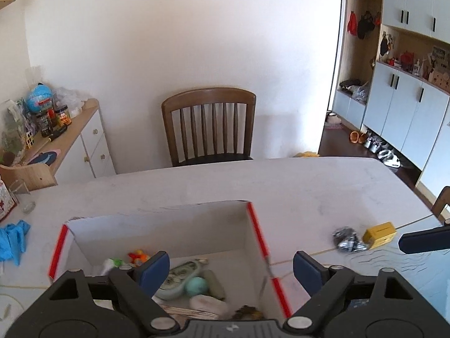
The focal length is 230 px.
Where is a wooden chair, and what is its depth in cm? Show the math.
Position in the image: (210, 125)
Edges: (164, 129), (254, 121)
Size in the image = sqrt((254 - 164)**2 + (129 - 121)**2) = 90 px
True size ~ 43.7 cm
Distance = focal length * true size / size in the image = 230 * 43.7 / 90 = 111.7 cm
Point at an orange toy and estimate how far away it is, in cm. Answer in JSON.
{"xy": [137, 256], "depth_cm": 33.3}
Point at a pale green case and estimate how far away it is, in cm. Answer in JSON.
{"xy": [179, 278], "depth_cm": 32.0}
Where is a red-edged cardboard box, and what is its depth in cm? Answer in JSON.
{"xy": [255, 228], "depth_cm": 29.0}
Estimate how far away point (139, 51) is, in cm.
84.8
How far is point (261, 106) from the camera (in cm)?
119.8
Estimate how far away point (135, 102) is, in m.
1.009
